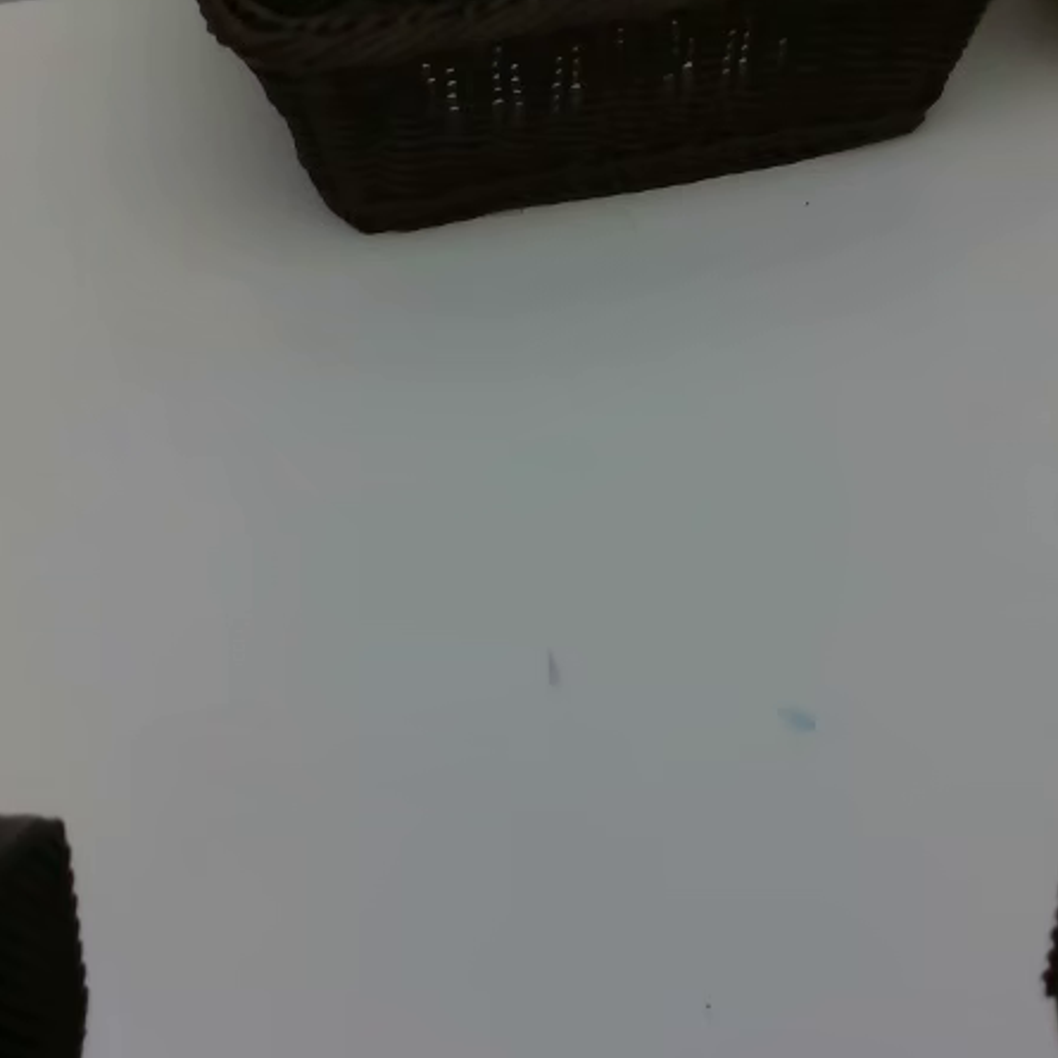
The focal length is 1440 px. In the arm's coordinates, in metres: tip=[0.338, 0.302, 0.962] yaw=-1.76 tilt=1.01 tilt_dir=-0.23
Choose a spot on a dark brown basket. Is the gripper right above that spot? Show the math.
Dark brown basket: pixel (607, 79)
Going straight down, the gripper lands: below the image
Error right in the image ≈ 0.042 m
Error up in the image ≈ 0.354 m
Image right, in the arm's axes = (cos(yaw), sin(yaw)) = (cos(-1.76), sin(-1.76)) = (-0.188, -0.982)
Image up, in the arm's axes = (-sin(yaw), cos(yaw)) = (0.982, -0.188)
Move = error right * image right + error up * image up = 0.042 * (-0.188, -0.982) + 0.354 * (0.982, -0.188) = (0.340, -0.108) m
Target = tip + move = (0.338, 0.302) + (0.340, -0.108) = (0.678, 0.194) m
Length of the move = sqrt(0.340^2 + (-0.108)^2) = 0.357 m
Lined up (within 0.02 m)? 0.357 >= 0.02, so no
